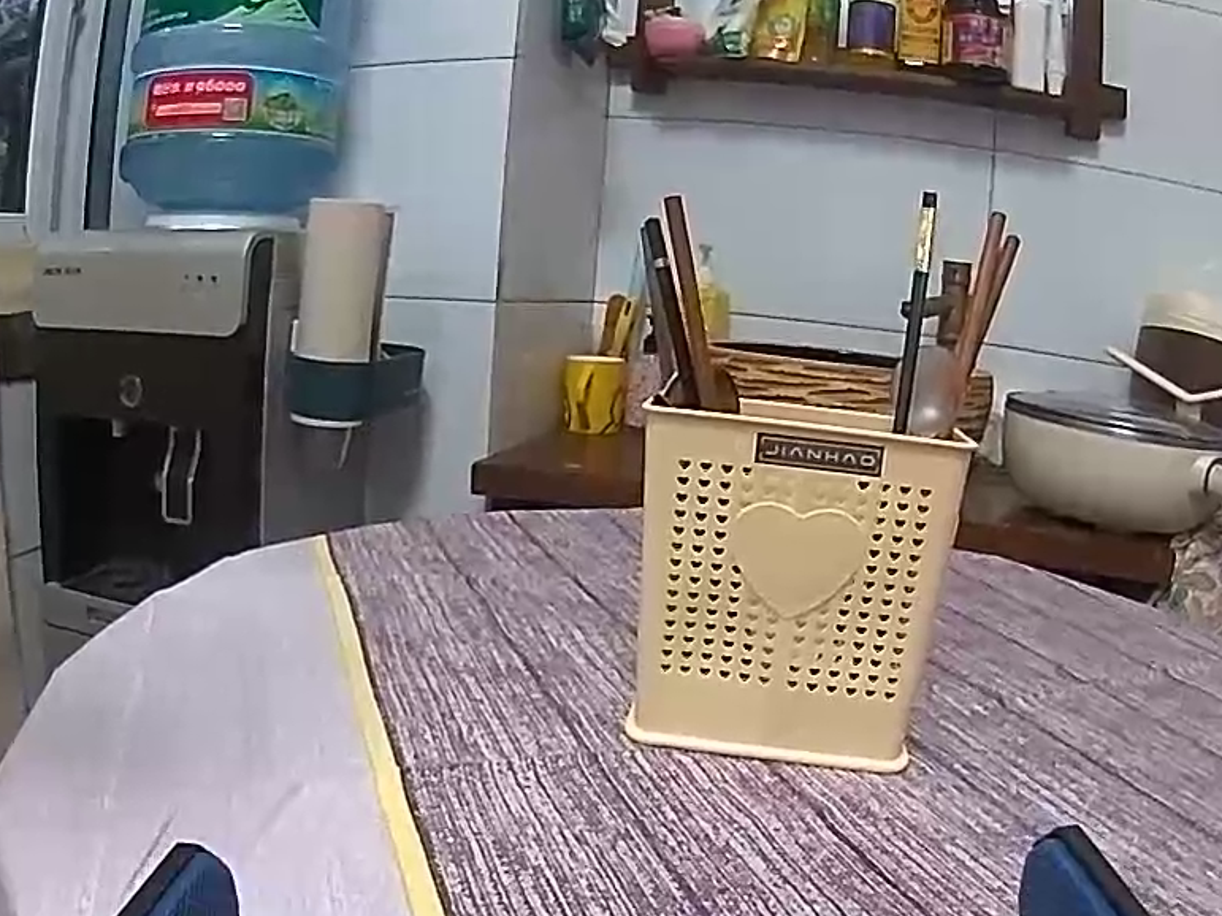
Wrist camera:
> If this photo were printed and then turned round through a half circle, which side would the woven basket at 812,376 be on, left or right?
left
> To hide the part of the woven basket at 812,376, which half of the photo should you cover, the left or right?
right
